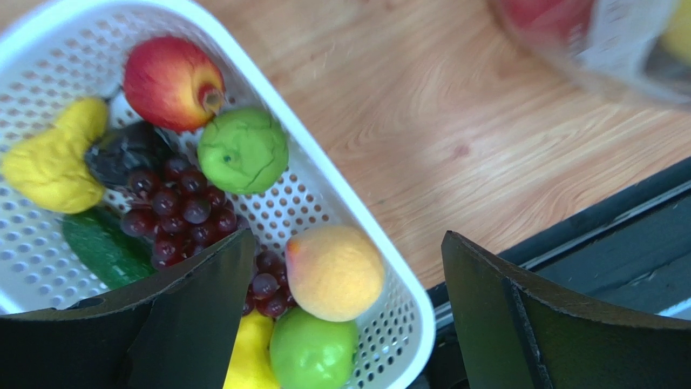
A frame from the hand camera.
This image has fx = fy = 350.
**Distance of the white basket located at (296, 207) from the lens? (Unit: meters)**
Roughly 0.326 meters.

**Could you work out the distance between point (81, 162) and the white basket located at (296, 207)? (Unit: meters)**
Roughly 0.169 meters.

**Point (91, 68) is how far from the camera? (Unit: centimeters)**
Roughly 25.2 centimeters.

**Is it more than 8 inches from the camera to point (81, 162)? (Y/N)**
Y.

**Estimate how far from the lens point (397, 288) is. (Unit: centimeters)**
Roughly 31.1 centimeters.

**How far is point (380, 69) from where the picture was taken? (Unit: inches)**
Roughly 12.0 inches.

